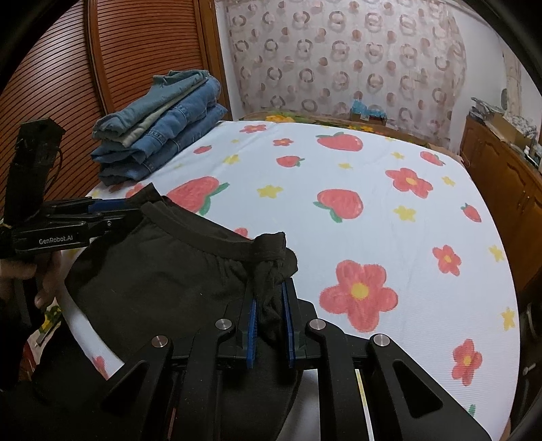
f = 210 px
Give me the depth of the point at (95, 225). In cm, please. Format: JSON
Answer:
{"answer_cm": 13.7}
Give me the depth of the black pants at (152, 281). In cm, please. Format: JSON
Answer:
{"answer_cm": 13.8}
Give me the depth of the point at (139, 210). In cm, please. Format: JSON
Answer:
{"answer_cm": 18.0}
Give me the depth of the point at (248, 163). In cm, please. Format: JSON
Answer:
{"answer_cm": 28.4}
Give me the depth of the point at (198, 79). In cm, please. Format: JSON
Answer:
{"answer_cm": 30.7}
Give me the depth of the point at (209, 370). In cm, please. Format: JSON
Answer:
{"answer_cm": 5.1}
